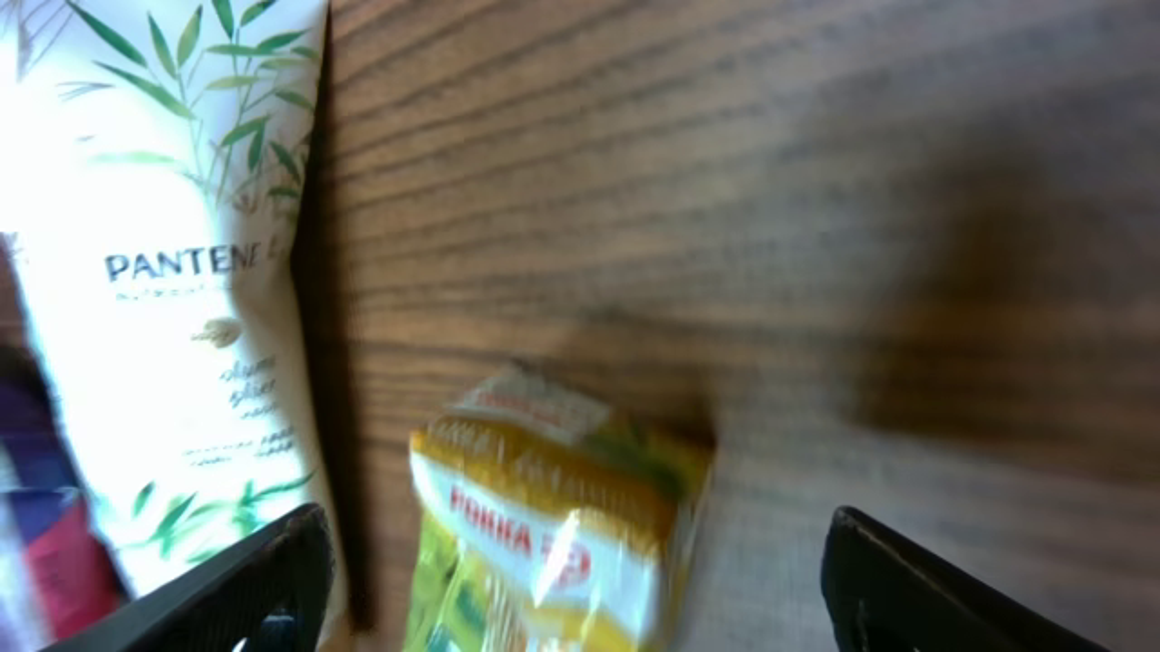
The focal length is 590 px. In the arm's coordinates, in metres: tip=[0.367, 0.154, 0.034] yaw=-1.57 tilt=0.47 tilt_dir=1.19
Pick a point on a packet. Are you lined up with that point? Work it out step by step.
Packet: pixel (562, 488)
Going straight down, the gripper lands at: (591, 516)
Error right in the image ~ -0.007 m
Error up in the image ~ 0.002 m
Image right, in the arm's axes = (cos(yaw), sin(yaw)) = (cos(-1.57), sin(-1.57)) = (0.001, -1.000)
Image up, in the arm's axes = (-sin(yaw), cos(yaw)) = (1.000, 0.001)
Move = error right * image right + error up * image up = -0.007 * (0.001, -1.000) + 0.002 * (1.000, 0.001) = (0.002, 0.007) m
New position = tip + move = (0.367, 0.154) + (0.002, 0.007) = (0.369, 0.161) m
Length of the move = sqrt(0.002**2 + 0.007**2) = 0.007 m
Lined up (within 0.02 m)? 0.007 < 0.02, so yes
